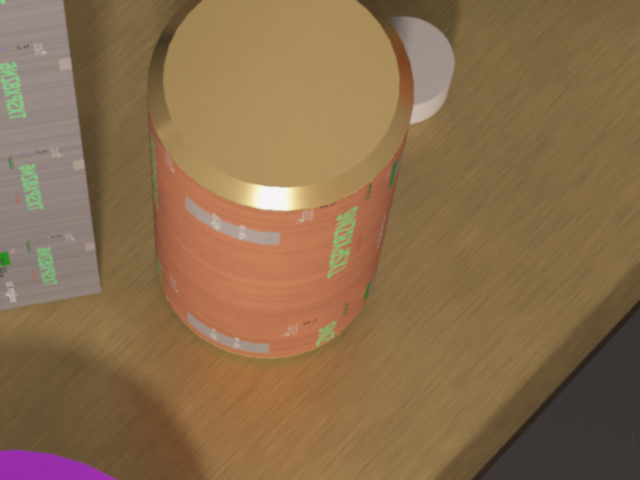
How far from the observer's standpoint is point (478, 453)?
0.598 meters

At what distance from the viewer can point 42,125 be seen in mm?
495

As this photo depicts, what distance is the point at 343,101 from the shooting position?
1.648 ft

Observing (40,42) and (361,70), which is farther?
(361,70)

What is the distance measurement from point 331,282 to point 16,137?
0.332ft

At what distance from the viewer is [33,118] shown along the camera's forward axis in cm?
49.1

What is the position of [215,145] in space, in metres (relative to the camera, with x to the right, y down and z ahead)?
(-0.025, -0.023, 0.496)

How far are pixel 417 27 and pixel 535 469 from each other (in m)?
0.143

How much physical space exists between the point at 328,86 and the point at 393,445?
137mm

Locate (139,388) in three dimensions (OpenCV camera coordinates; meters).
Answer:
(-0.053, 0.043, 0.600)

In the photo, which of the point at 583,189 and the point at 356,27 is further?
the point at 583,189

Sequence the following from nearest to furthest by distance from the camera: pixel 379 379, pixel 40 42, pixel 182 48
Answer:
pixel 40 42 → pixel 182 48 → pixel 379 379

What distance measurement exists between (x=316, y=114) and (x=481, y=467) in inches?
5.68

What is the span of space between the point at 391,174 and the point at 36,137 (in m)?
0.089

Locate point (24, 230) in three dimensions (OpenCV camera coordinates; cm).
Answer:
(-7.9, -0.3, 55.3)

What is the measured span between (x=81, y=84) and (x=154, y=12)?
34mm

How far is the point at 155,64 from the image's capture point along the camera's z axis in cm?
50.6

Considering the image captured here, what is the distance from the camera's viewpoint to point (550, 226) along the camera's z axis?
62.6 centimetres

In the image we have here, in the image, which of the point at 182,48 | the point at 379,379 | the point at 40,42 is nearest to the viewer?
the point at 40,42

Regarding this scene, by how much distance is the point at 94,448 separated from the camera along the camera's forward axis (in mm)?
593

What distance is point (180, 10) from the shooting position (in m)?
0.513

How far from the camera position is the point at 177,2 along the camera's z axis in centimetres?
64.7

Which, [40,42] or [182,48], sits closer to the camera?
[40,42]
